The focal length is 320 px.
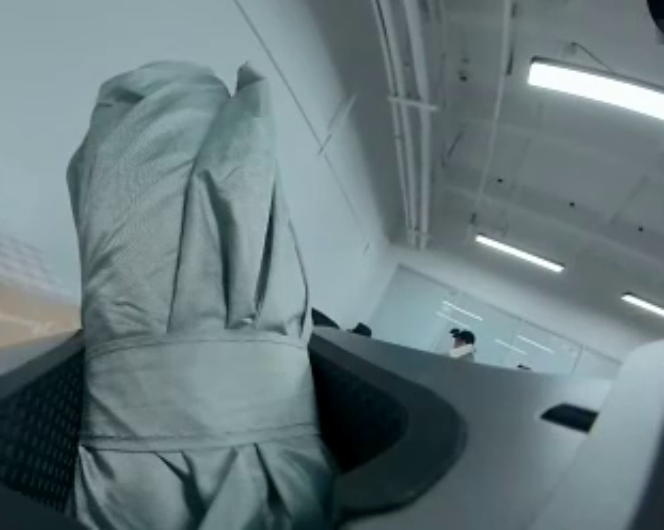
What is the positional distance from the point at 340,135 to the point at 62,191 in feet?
6.88

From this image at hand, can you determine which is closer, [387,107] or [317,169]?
[317,169]

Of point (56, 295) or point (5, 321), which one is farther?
point (56, 295)

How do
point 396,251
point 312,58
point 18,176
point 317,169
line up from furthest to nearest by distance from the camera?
point 396,251 → point 317,169 → point 312,58 → point 18,176

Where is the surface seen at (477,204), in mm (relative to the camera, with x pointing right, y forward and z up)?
(1888, 4355, 689)

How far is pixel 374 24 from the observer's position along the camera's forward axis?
2374 millimetres

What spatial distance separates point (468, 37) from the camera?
8.164 feet

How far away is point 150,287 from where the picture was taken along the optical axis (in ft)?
0.29

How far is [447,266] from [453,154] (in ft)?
5.64

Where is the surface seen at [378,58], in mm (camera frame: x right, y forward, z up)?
(546, 2642, 1762)

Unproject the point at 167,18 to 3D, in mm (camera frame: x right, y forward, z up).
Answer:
(-552, 864, 924)

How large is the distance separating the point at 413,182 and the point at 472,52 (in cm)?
136.3

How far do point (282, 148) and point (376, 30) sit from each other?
5.125 ft

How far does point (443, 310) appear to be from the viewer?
503.9 cm

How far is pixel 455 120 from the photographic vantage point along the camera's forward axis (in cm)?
354.4

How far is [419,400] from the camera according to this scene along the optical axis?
0.09 m

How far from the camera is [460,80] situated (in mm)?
2994

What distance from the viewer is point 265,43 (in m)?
1.39

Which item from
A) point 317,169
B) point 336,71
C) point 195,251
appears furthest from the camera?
point 317,169

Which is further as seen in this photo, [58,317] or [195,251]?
[58,317]

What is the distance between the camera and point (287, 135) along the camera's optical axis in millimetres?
1876

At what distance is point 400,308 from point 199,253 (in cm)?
525.7

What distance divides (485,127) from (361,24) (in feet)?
6.33
